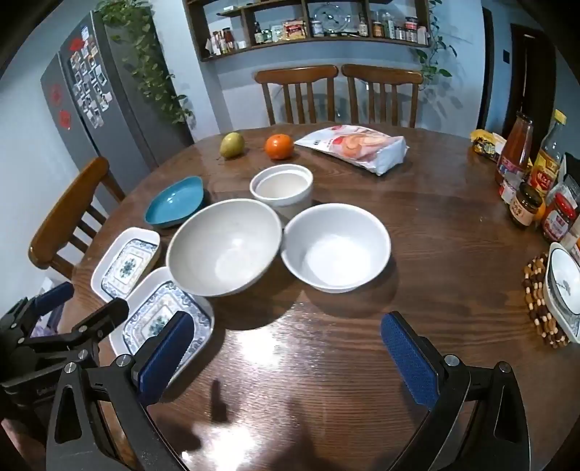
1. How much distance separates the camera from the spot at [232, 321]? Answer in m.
0.240 meters
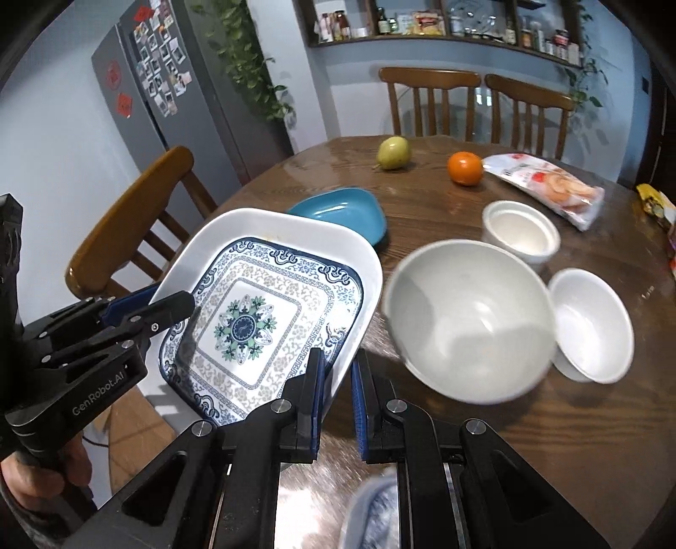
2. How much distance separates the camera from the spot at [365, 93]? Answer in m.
1.076 meters
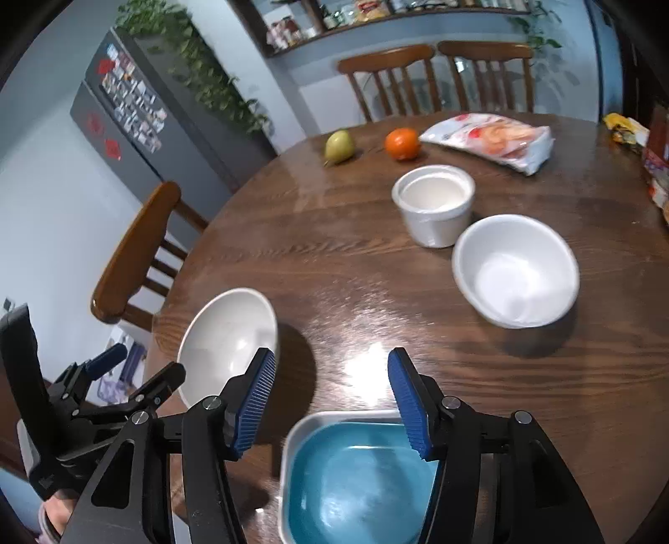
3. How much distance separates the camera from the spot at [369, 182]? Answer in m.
0.391 meters
